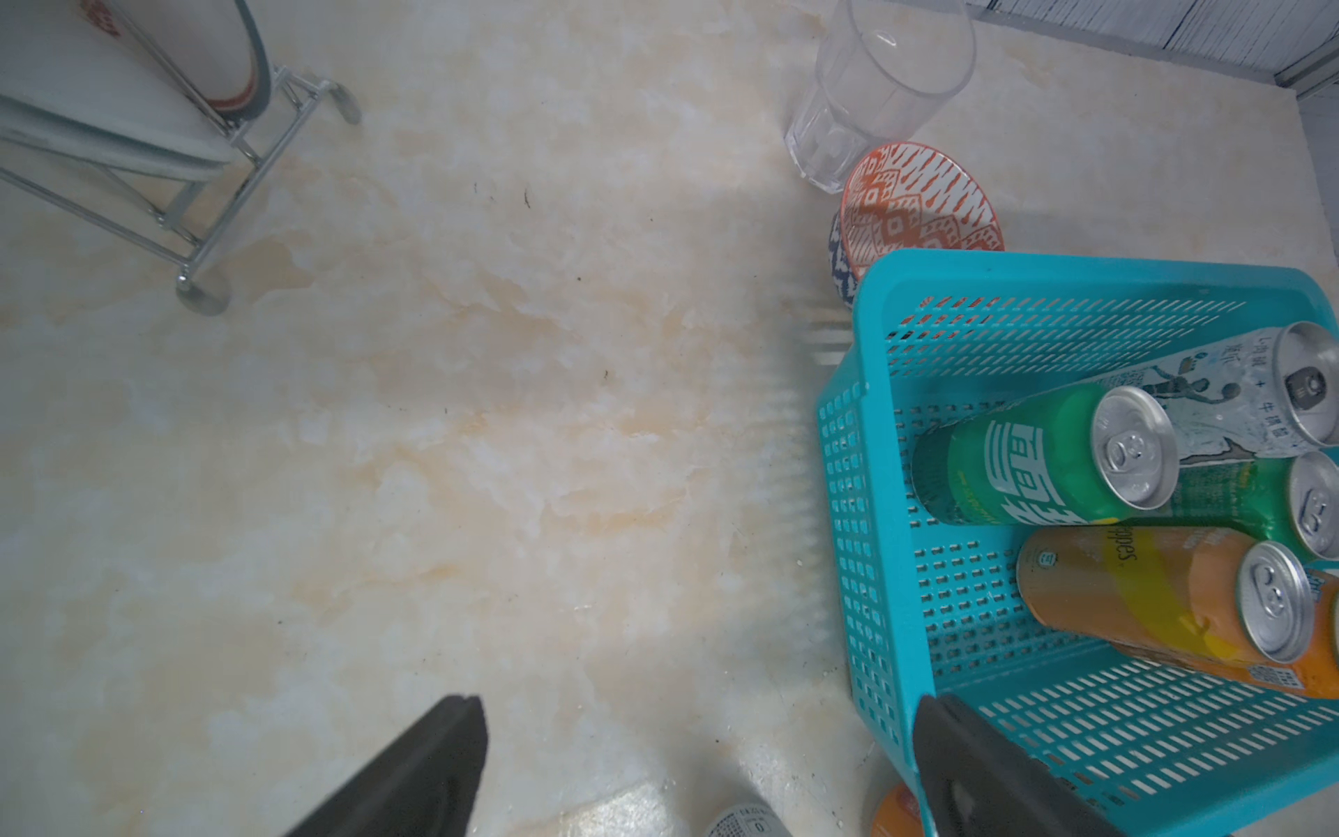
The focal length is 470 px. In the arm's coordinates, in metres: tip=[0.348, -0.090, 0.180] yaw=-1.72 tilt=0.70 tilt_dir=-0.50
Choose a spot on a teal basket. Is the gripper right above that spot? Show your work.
Teal basket: at (1183, 751)
Going straight down, the gripper lands at: (598, 596)
Gap right in the image ~ 0.305 m
Gap up in the image ~ -0.078 m
Image right, in the arm's axes = (cos(yaw), sin(yaw)) = (cos(-1.72), sin(-1.72)) = (-0.149, -0.989)
Image up, in the arm's axes = (-sin(yaw), cos(yaw)) = (0.989, -0.149)
Move = gap right * image right + gap up * image up = 0.305 * (-0.149, -0.989) + (-0.078) * (0.989, -0.149) = (-0.123, -0.290) m
Target = tip + move = (0.348, -0.090) + (-0.123, -0.290) = (0.225, -0.380) m
Distance to move = sqrt((-0.123)**2 + (-0.290)**2) = 0.315 m
Lined up (within 0.02 m)? 0.315 >= 0.02, so no
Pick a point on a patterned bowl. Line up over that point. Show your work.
Patterned bowl: at (913, 201)
Going straight down, the gripper lands at: (598, 596)
Gap right in the image ~ 0.189 m
Gap up in the image ~ 0.227 m
Image right, in the arm's axes = (cos(yaw), sin(yaw)) = (cos(-1.72), sin(-1.72)) = (-0.149, -0.989)
Image up, in the arm's axes = (-sin(yaw), cos(yaw)) = (0.989, -0.149)
Move = gap right * image right + gap up * image up = 0.189 * (-0.149, -0.989) + 0.227 * (0.989, -0.149) = (0.196, -0.221) m
Target = tip + move = (0.348, -0.090) + (0.196, -0.221) = (0.544, -0.311) m
Distance to move = sqrt(0.196**2 + (-0.221)**2) = 0.295 m
Lined up before the move (within 0.02 m)? 0.295 >= 0.02, so no
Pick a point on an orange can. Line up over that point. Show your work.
Orange can: at (1201, 591)
Going straight down, the gripper lands at: (598, 596)
Gap right in the image ~ 0.276 m
Gap up in the image ~ 0.005 m
Image right, in the arm's axes = (cos(yaw), sin(yaw)) = (cos(-1.72), sin(-1.72)) = (-0.149, -0.989)
Image up, in the arm's axes = (-sin(yaw), cos(yaw)) = (0.989, -0.149)
Move = gap right * image right + gap up * image up = 0.276 * (-0.149, -0.989) + 0.005 * (0.989, -0.149) = (-0.036, -0.274) m
Target = tip + move = (0.348, -0.090) + (-0.036, -0.274) = (0.312, -0.364) m
Distance to move = sqrt((-0.036)**2 + (-0.274)**2) = 0.276 m
Lined up before the move (within 0.02 m)? 0.276 >= 0.02, so no
